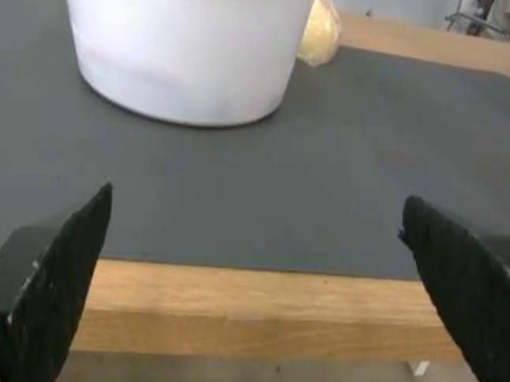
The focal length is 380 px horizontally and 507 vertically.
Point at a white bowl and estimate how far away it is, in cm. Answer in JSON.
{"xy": [189, 13], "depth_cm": 25.1}
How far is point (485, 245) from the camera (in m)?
0.094
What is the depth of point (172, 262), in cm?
20.0
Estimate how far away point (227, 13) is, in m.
0.257
